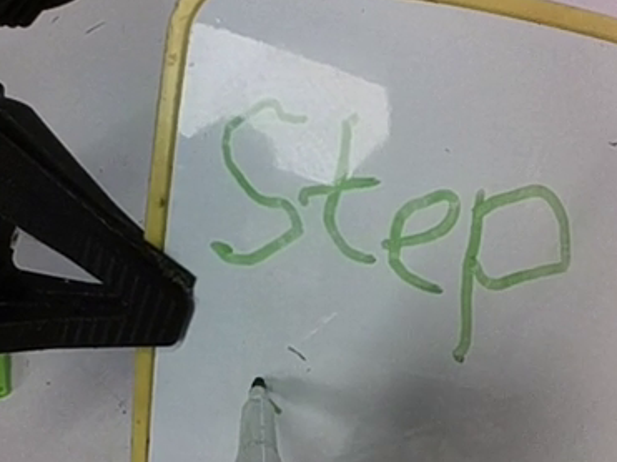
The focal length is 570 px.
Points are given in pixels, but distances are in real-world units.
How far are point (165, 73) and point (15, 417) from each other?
0.209 metres

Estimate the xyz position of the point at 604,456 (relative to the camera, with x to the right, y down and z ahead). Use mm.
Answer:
(80, 59, 132)

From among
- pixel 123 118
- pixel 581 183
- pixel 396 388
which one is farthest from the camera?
pixel 123 118

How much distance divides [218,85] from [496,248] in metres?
0.074

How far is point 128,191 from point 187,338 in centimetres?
23.9

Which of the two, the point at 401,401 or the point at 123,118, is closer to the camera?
the point at 401,401

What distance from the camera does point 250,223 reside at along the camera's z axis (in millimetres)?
136

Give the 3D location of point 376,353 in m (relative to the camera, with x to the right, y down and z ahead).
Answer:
(0.017, 0.030, 0.138)

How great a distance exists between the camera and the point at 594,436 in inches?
5.16

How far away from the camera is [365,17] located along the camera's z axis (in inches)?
4.70

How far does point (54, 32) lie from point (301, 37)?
1.669 ft

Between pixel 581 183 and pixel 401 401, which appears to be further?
pixel 401 401

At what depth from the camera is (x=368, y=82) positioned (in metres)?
0.123

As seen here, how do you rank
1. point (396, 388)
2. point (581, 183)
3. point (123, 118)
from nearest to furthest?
1. point (581, 183)
2. point (396, 388)
3. point (123, 118)

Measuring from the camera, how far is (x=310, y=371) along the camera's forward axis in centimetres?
14.3

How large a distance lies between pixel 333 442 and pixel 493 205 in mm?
74

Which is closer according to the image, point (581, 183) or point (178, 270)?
point (581, 183)

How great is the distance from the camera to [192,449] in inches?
6.15

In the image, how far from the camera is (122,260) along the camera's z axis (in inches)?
5.32

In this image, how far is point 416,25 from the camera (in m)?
0.118

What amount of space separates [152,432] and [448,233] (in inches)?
4.02

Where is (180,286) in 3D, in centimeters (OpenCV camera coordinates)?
(-3.2, 1.4, 14.1)

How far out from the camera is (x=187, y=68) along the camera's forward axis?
0.129 metres
